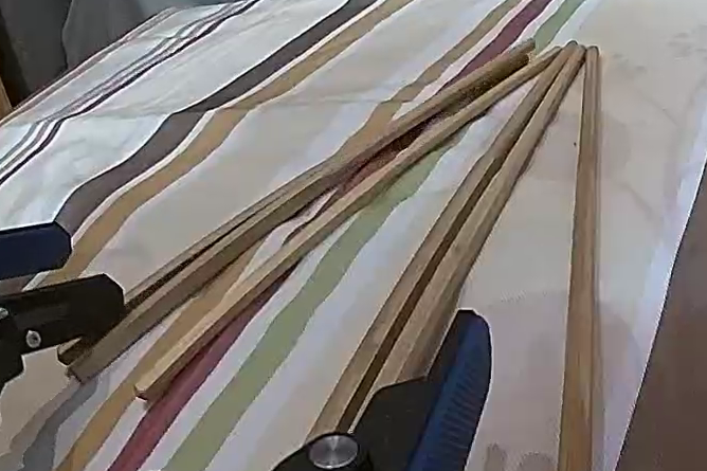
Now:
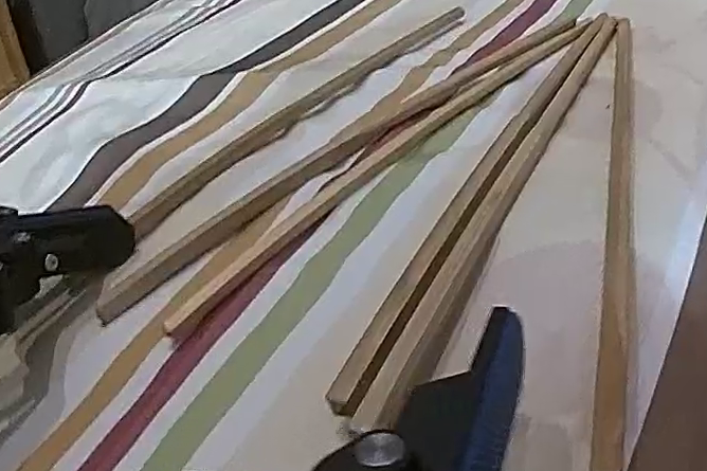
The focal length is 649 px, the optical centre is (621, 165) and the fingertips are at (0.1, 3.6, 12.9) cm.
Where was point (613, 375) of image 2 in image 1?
[575, 439]
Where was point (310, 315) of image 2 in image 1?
[279, 373]
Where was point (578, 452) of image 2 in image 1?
out of view
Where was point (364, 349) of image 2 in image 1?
[330, 411]
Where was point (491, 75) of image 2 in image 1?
[459, 110]
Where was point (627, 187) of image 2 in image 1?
[592, 232]
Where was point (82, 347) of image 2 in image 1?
[62, 420]
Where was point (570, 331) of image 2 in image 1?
[534, 391]
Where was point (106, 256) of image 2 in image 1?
[89, 325]
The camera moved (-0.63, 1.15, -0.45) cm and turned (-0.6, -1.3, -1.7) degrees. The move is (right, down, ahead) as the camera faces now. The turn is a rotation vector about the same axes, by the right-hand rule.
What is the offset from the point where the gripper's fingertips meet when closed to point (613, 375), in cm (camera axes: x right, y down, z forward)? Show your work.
In image 1: (575, 439)
Lens distortion: too large to triangulate
Depth by eye ≈ 13.9 cm
Right of the camera ≈ -0.2 cm
Down from the camera ≈ 4.7 cm
Offset = (right, down, depth) - fingertips = (-0.2, 4.7, 13.9) - (0.1, 3.6, 12.9) = (-0.3, 1.1, 1.0) cm
Would closing now pinch that exact spot? maybe
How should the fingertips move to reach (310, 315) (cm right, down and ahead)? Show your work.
In image 1: (279, 373)
Lens distortion: too large to triangulate
Depth by eye ≈ 16.1 cm
Right of the camera ≈ -8.6 cm
Down from the camera ≈ 4.1 cm
Offset = (right, down, depth) - fingertips = (-8.6, 4.1, 16.1) - (0.1, 3.6, 12.9) = (-8.7, 0.5, 3.2) cm
Would closing now pinch that exact spot? no
